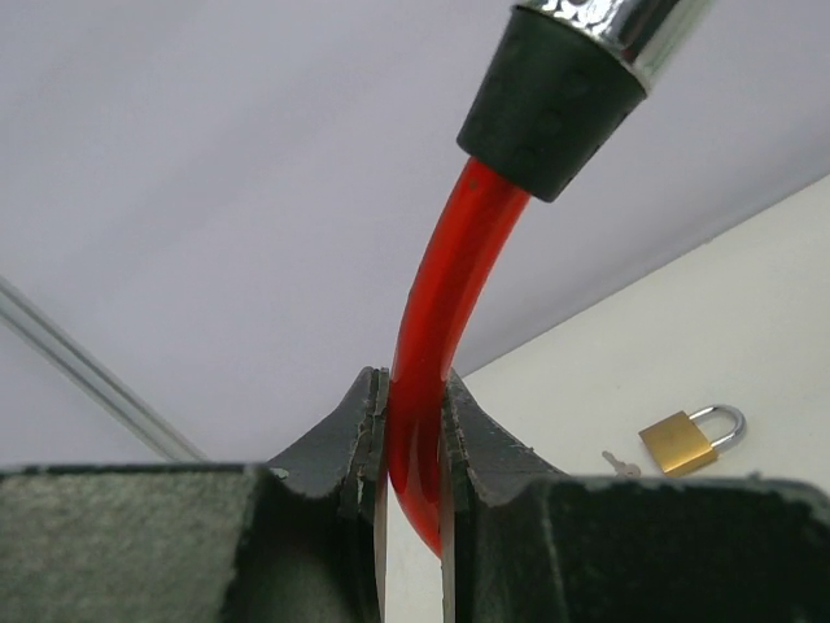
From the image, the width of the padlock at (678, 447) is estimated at 42 millimeters.
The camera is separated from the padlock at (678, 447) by 378 millimeters.
